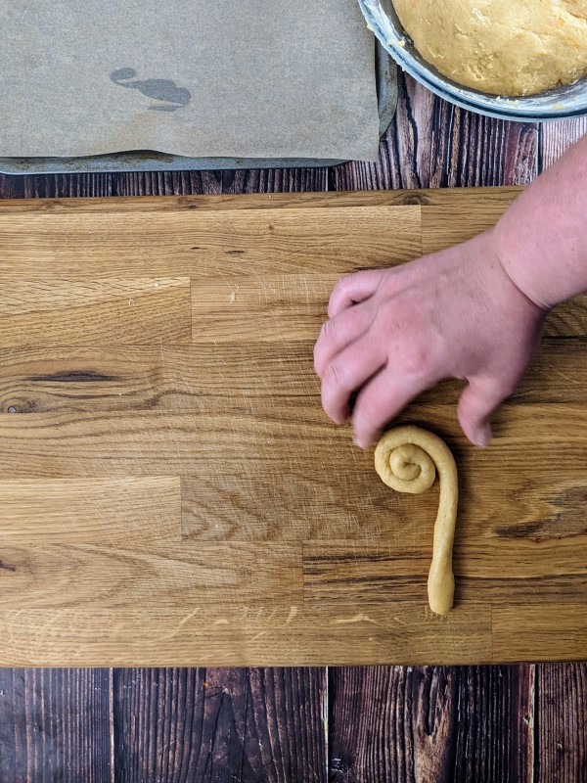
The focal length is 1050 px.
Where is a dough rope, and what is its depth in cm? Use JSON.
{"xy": [416, 477], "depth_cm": 73.4}
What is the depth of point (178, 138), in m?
0.77
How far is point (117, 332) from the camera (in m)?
0.75
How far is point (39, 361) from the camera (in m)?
0.75
